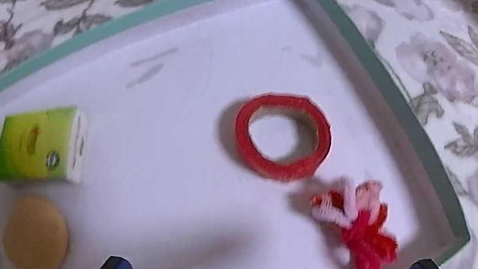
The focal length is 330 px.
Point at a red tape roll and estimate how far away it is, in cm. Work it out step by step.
Position in the image: (283, 104)
Edges: (236, 137), (331, 137)
Span in pixels = 331 - 236 = 95 px
Physical span: about 5.5 cm
Distance = focal length * physical span / span in pixels = 330 * 5.5 / 95 = 19.1 cm
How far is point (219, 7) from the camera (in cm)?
22.4
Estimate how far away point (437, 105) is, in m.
0.224
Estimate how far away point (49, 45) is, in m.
0.218
